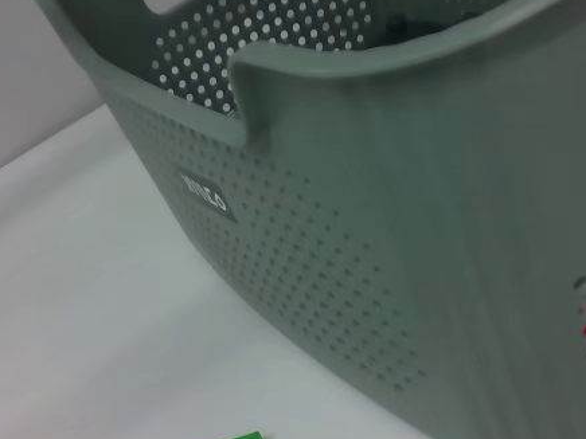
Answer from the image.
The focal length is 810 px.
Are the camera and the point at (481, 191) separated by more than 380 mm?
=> no
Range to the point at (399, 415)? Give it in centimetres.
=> 34.9
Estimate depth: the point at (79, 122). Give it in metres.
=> 0.787
